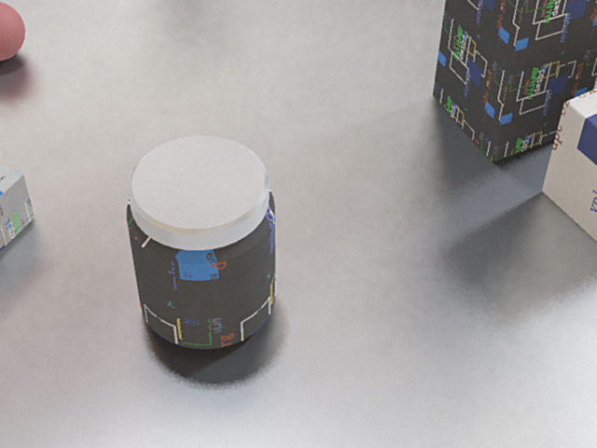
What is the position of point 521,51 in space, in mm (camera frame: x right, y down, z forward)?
(129, -99, 600)

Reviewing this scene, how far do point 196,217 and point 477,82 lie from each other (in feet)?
0.770

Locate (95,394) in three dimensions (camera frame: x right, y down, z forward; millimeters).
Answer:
(-105, 88, 539)

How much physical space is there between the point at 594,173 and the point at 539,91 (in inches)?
2.73

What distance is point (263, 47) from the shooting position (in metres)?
0.740

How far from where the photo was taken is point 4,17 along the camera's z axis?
2.296ft

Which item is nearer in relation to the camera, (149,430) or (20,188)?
(149,430)

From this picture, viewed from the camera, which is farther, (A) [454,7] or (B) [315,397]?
(A) [454,7]

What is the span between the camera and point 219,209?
1.639ft

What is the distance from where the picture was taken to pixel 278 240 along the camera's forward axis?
0.614 meters

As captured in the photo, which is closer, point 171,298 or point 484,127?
point 171,298

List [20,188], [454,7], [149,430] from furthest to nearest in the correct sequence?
1. [454,7]
2. [20,188]
3. [149,430]

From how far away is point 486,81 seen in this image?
0.635 metres

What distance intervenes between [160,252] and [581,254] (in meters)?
0.255

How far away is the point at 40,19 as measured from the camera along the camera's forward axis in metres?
0.759

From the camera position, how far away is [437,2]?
77.9cm

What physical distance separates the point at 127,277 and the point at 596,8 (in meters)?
0.312

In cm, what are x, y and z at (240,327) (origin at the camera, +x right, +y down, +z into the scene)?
(-3.1, 5.4, 54.7)

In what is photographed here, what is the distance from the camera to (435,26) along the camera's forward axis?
75.9cm

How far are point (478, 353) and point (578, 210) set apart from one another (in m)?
0.120

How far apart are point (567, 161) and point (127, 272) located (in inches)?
10.39

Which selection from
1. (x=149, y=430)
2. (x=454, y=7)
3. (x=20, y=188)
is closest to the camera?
(x=149, y=430)

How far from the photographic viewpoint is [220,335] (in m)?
0.545
